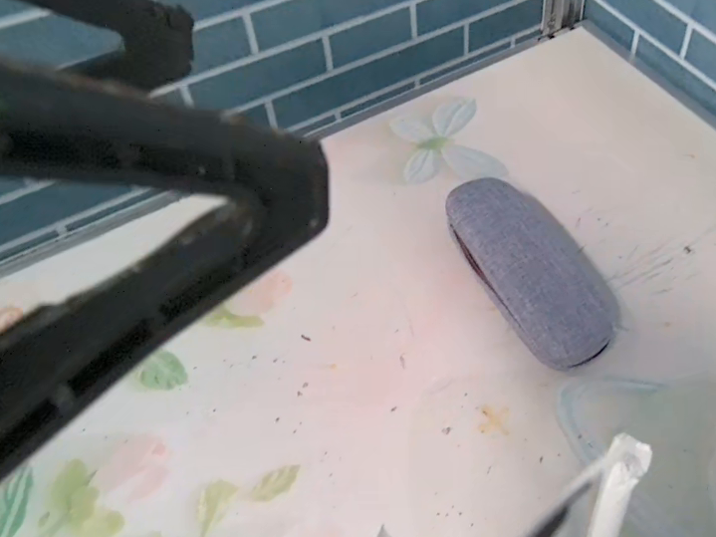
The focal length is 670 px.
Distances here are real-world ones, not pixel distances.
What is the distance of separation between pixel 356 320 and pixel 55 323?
1.271ft

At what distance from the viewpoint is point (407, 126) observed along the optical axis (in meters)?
0.597

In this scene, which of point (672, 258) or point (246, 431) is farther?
point (672, 258)

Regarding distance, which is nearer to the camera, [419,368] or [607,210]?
[419,368]

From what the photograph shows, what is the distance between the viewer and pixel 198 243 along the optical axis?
0.102 m

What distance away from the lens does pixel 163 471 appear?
0.437 m

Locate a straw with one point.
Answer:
[604, 520]

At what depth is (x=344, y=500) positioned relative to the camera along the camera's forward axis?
1.345 feet

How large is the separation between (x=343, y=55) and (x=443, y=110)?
0.105 meters

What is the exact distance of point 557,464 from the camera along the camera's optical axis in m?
0.402

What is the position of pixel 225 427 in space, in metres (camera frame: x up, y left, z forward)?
(-0.091, 0.075, 0.449)

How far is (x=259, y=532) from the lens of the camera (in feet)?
1.337

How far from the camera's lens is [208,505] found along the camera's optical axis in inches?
16.56

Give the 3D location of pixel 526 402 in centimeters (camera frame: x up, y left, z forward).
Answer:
(-8.2, -11.2, 42.9)

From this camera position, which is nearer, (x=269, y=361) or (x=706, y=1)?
(x=269, y=361)

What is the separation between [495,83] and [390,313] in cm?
26.1

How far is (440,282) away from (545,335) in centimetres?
9.6

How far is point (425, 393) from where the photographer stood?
17.47 inches
